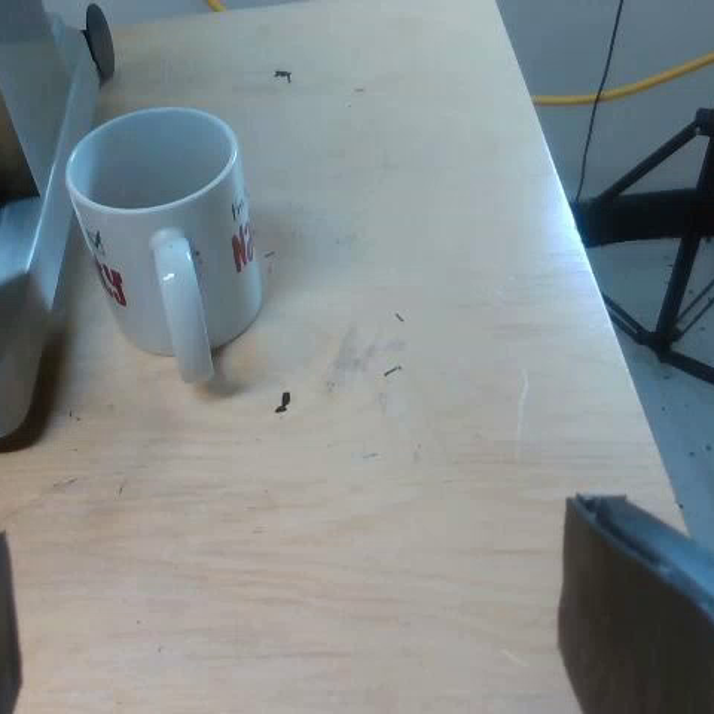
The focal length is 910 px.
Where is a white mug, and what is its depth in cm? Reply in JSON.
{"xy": [155, 177], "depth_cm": 46.6}
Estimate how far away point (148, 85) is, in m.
0.651
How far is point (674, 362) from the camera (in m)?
1.299
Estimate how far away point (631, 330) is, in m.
1.345
